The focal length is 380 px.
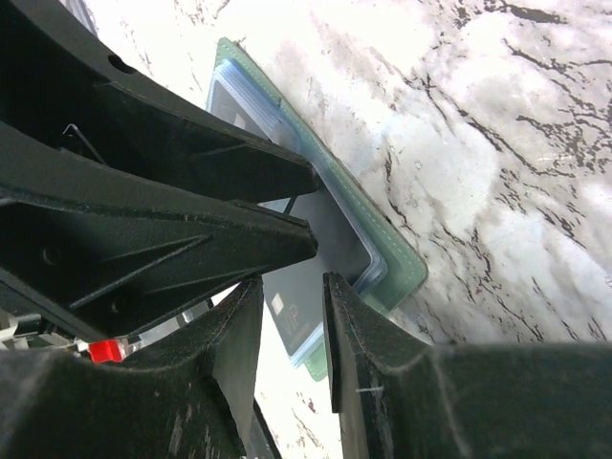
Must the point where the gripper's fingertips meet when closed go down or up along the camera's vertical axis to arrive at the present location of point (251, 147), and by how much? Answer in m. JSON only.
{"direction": "up", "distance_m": 0.051}

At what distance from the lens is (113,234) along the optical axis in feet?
0.37

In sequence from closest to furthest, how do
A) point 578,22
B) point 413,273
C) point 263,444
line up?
point 578,22
point 413,273
point 263,444

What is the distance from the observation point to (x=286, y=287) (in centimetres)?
18.8

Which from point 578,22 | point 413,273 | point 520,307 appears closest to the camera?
point 578,22

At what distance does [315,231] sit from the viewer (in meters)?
0.17

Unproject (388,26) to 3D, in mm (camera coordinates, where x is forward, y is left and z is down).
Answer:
(118, -25, -65)

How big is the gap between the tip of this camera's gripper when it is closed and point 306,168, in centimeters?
4.5

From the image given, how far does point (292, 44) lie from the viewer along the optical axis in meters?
0.16

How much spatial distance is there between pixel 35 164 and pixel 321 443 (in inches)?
8.40

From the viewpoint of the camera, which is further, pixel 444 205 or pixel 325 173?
pixel 325 173

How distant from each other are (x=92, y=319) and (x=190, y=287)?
0.108 feet

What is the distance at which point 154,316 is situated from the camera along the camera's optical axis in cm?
13.2

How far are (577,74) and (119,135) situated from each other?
13.9cm

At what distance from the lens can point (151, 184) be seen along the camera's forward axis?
10.8cm

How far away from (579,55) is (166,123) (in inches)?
4.78

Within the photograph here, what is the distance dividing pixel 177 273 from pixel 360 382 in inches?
3.46

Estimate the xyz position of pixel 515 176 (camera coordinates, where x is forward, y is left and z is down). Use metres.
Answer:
(0.098, -0.054, -0.015)

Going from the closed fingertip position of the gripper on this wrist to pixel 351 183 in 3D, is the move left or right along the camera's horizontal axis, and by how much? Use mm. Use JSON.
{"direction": "right", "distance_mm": 22}

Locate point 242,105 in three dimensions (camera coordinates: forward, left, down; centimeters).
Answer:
(19.1, 3.4, -6.5)

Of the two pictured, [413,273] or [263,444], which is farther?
[263,444]

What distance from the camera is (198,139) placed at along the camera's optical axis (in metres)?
0.14

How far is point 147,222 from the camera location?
0.357ft

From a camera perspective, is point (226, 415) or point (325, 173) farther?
point (325, 173)

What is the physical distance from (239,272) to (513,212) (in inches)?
3.46

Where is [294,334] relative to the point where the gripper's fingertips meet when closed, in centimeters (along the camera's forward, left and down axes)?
(4.1, 0.2, 3.2)

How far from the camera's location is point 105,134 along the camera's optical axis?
0.443 ft
